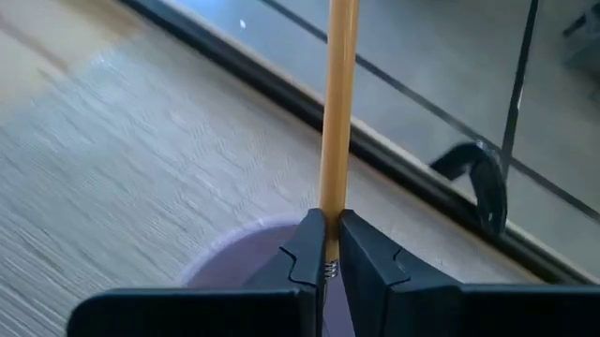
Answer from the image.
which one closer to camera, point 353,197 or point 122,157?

Point 122,157.

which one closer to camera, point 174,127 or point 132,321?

Point 132,321.

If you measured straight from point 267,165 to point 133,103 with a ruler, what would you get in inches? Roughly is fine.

5 inches.

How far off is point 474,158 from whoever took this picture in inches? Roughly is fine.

12 inches.

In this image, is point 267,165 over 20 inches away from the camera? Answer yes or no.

No.

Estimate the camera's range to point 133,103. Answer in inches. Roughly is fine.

10 inches.

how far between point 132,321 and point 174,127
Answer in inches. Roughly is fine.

10 inches.

